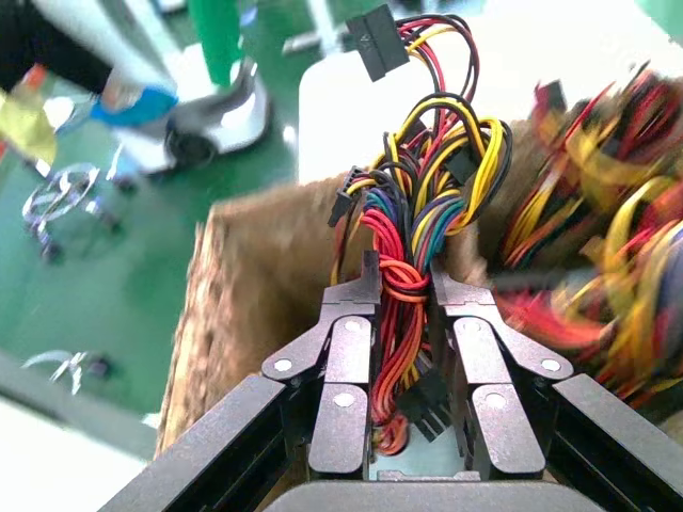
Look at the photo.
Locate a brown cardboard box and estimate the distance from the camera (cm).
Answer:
259,268, 27.3 cm
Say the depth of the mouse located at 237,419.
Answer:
I'd need a view that shows the mouse, and this one doesn't.
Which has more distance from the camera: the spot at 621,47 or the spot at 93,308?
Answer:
The spot at 93,308 lies farther out.
